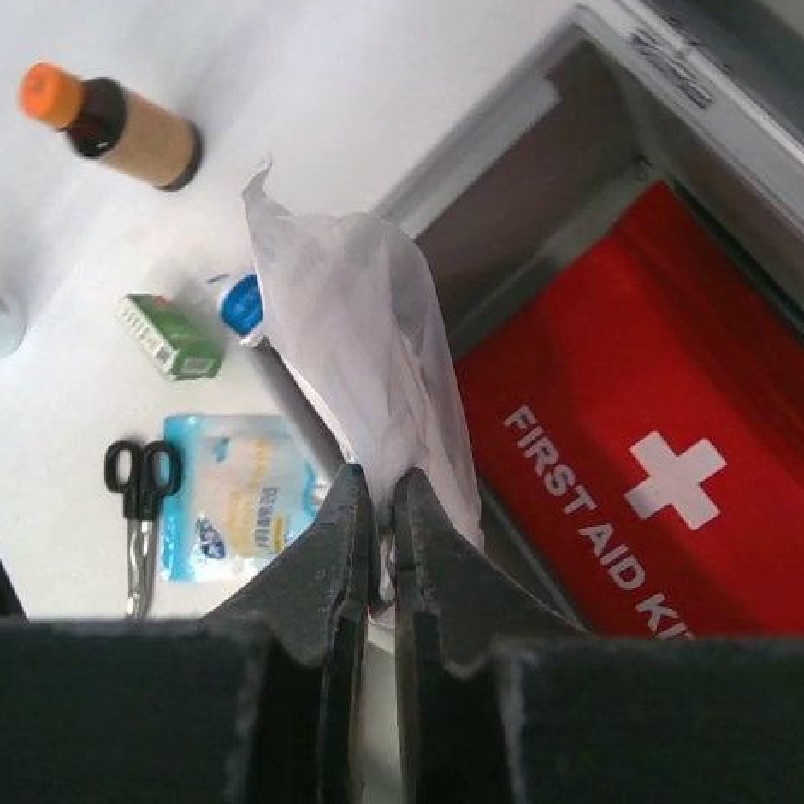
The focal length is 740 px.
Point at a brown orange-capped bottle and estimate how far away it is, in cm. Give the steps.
Position in the image: (122, 132)
Edges: (91, 159), (127, 91)
Span in pixels = √((127 - 91)² + (159 - 91)²) = 77 px
Real span ≈ 4.1 cm
Distance from the camera = focal length · real span / span in pixels = 740 · 4.1 / 77 = 39.4 cm
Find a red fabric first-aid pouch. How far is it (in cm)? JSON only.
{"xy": [731, 512], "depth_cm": 25.4}
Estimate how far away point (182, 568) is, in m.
0.420
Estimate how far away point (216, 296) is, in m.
0.427
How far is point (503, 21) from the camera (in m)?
0.354
